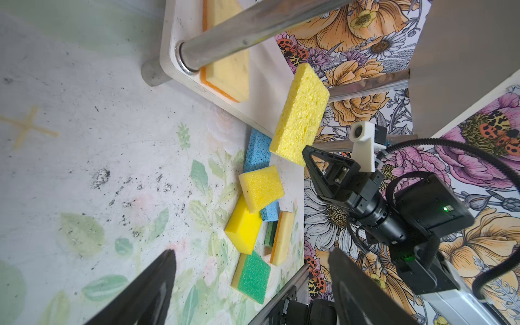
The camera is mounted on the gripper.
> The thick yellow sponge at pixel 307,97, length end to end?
12.0 centimetres
